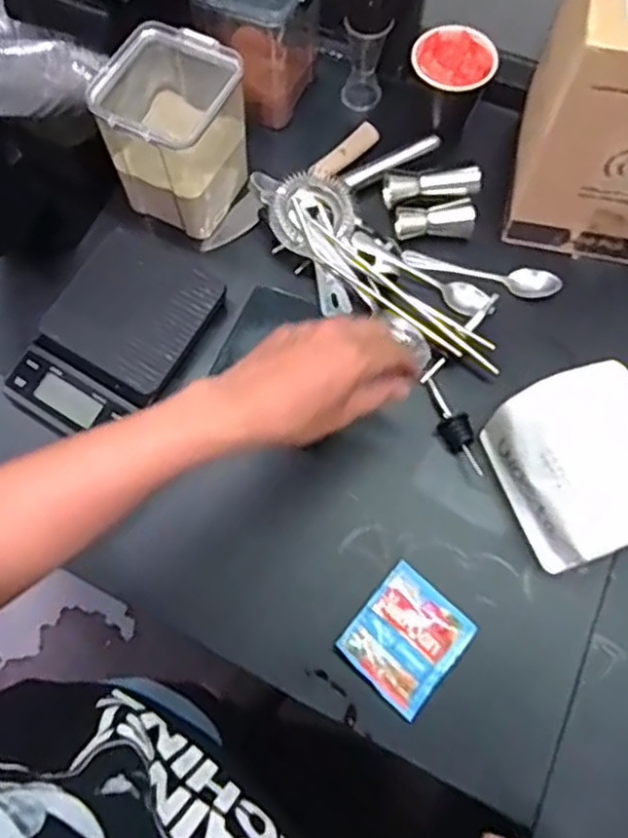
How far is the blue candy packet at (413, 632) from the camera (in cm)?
57.5
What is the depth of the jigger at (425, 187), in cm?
72.9
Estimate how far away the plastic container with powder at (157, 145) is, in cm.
70.4
